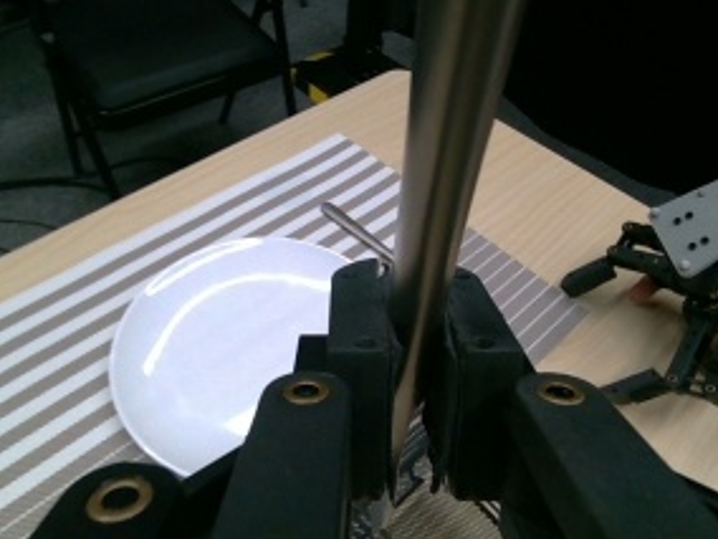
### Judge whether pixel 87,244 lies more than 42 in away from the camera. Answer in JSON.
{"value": false}

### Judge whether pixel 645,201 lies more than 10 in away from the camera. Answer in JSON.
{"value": true}

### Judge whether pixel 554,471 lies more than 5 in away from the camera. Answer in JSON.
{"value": false}

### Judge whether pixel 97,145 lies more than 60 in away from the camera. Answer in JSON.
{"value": false}

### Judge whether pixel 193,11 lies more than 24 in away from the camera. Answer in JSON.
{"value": true}

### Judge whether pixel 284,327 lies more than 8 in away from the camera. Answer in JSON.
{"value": true}

